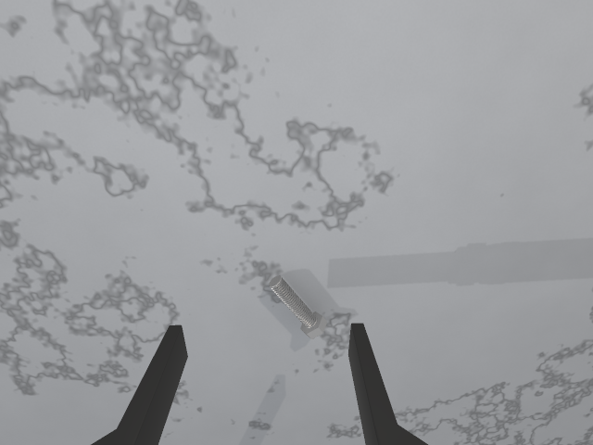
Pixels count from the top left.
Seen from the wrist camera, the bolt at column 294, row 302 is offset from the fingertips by 1.1cm right.
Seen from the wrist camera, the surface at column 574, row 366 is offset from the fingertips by 19.6cm right.
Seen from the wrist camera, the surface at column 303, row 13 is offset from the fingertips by 1.5cm right.
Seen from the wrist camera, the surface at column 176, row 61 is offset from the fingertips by 3.3cm left.
